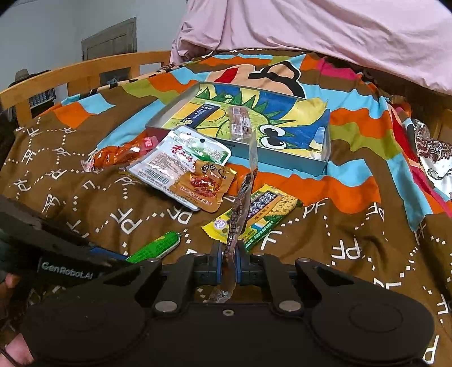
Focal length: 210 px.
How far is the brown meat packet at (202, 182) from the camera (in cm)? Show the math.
True size ≈ 6.0 cm
Edge pixels: (184, 173), (224, 193)
Size in pixels = √((224 − 184)² + (193 − 173)²) = 45 px
Distance from the camera = focal length × true size / size in pixels = 210 × 6.0 / 45 = 28.0 cm
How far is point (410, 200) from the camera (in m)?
0.223
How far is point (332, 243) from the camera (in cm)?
19.0
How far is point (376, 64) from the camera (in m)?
0.439
